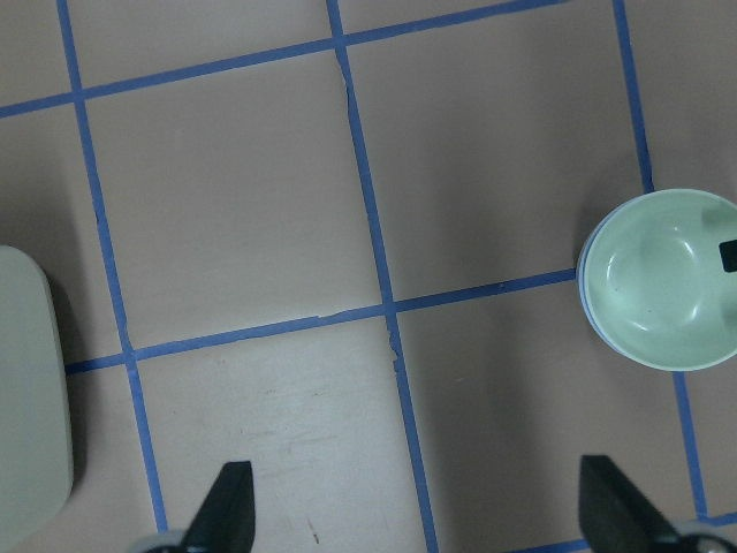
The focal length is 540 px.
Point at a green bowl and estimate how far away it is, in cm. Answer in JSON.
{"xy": [656, 271], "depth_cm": 46.6}
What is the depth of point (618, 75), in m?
0.459
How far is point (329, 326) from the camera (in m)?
0.481
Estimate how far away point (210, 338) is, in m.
0.485
